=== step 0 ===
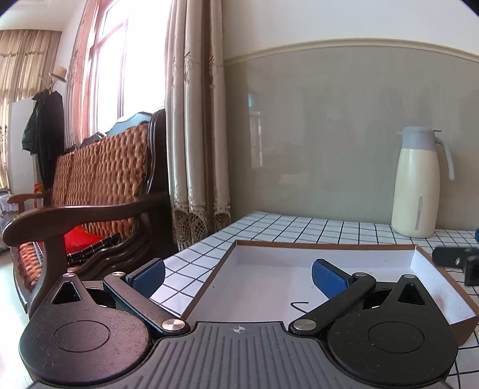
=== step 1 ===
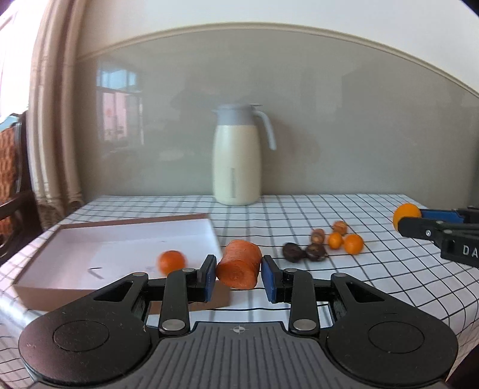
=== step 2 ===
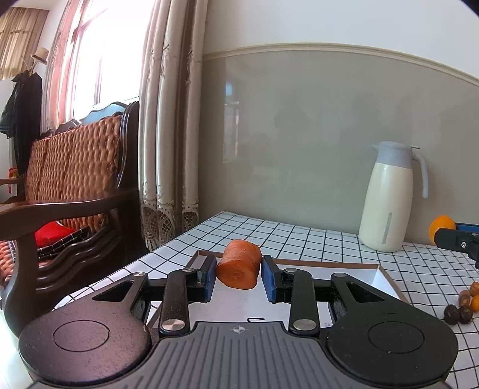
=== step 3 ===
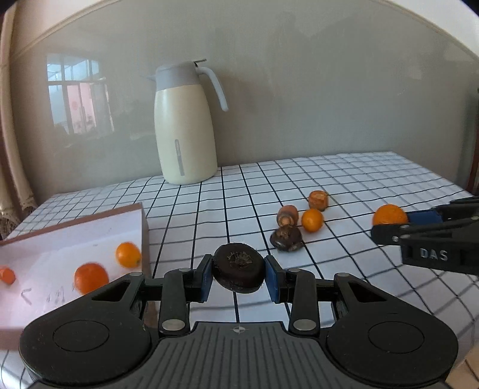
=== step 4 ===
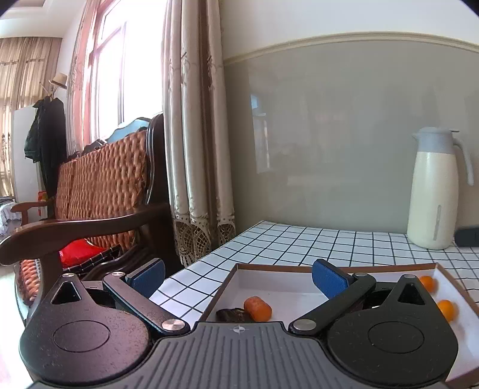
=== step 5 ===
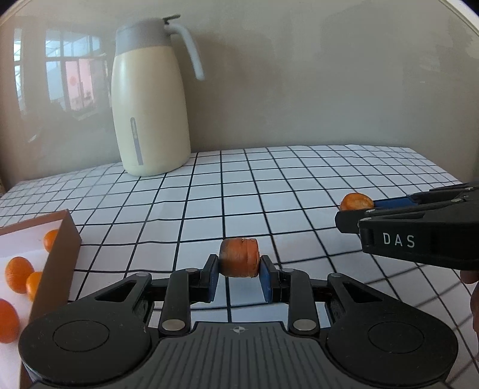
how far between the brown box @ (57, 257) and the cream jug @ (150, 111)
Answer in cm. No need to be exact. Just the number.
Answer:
25
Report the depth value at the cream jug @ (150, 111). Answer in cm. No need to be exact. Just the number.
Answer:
30
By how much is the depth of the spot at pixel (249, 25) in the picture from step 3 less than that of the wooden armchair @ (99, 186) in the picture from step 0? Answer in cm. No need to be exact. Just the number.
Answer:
52
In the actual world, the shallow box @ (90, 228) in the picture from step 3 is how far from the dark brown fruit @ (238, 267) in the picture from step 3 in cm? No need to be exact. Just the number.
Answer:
29
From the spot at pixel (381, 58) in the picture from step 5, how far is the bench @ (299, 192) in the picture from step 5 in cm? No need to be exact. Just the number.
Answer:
42
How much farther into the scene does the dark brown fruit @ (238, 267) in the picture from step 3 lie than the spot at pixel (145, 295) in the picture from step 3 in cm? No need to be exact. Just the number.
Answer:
5
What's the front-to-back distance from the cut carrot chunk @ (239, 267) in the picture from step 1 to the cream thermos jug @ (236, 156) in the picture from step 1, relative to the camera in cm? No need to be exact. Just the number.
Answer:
43
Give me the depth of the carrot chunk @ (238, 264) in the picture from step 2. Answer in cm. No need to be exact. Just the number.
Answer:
13
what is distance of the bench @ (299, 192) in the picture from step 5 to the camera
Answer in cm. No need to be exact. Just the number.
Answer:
29
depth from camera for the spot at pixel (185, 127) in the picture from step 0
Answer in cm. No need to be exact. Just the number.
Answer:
65
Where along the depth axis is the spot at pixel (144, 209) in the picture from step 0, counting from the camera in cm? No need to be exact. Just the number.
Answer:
69
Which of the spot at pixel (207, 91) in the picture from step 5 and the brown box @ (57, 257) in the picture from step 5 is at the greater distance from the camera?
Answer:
spot at pixel (207, 91) in the picture from step 5
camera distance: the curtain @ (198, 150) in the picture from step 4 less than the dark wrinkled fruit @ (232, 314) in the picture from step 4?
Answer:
No.
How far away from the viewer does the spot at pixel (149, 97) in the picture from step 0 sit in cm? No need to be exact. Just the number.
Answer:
107
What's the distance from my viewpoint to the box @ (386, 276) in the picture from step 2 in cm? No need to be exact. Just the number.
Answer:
30
